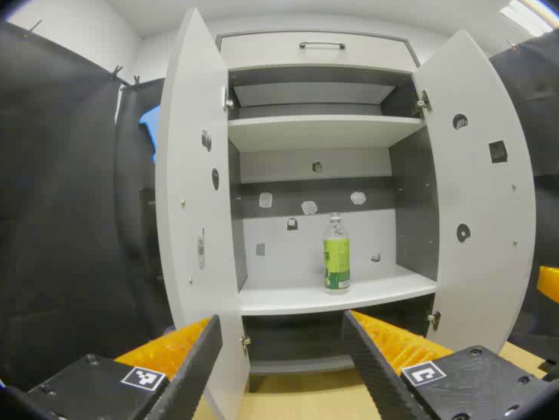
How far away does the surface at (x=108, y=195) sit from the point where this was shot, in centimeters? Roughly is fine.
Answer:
83 cm
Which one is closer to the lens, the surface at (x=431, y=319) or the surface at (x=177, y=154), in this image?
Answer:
The surface at (x=177, y=154)
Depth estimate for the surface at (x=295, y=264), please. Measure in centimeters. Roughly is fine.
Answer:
70 cm
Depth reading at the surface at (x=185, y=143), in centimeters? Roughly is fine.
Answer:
25 cm
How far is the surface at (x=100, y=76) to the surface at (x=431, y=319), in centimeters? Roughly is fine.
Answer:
152 cm
